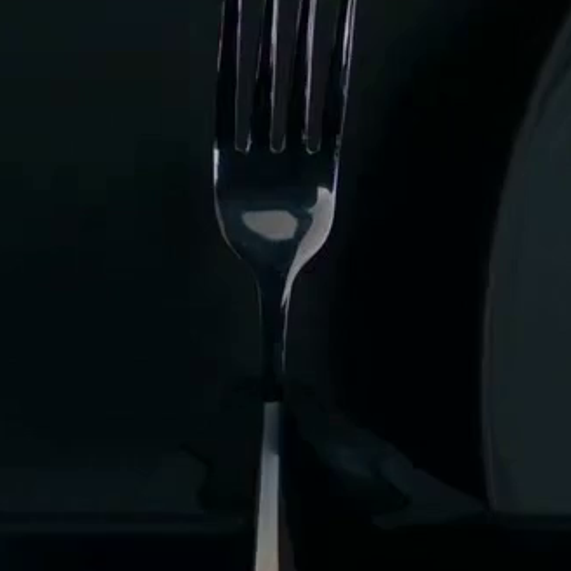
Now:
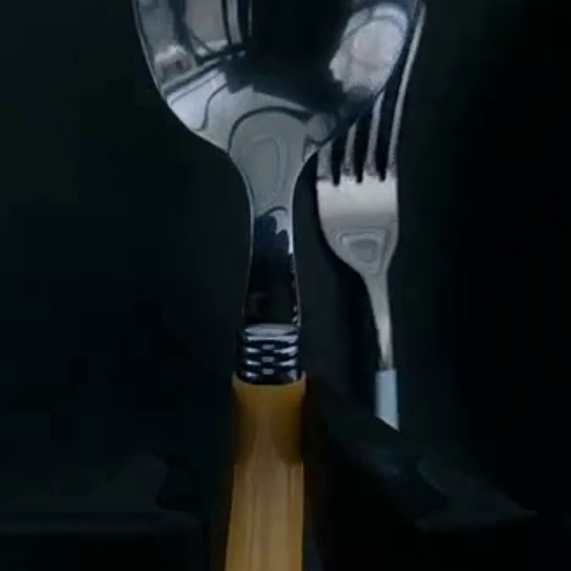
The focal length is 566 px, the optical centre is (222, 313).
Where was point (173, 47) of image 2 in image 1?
moved
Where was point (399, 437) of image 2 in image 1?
on the gripper
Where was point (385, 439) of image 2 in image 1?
on the gripper
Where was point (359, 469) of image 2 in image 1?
on the gripper
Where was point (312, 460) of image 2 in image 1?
on the gripper
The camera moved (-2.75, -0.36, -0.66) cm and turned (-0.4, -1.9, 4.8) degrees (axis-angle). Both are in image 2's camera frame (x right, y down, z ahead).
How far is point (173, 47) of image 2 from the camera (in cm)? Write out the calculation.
Same point in image 1: it moved, so can't triangulate
Depth by eye ≈ 9.0 cm
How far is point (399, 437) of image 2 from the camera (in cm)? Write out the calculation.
Same point in image 1: it moves with the camera, so can't triangulate
Depth by eye ≈ 8.1 cm
